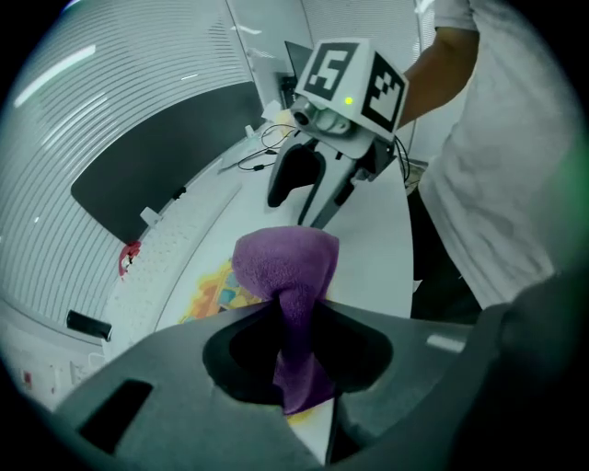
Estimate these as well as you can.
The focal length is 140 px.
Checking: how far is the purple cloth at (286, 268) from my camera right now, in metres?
0.093 m

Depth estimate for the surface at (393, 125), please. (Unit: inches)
3.5 in

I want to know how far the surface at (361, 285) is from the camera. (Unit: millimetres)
133 mm

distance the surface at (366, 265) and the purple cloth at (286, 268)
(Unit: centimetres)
10.1 cm

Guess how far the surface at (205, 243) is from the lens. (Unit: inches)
8.5 in

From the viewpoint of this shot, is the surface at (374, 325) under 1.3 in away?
Nope

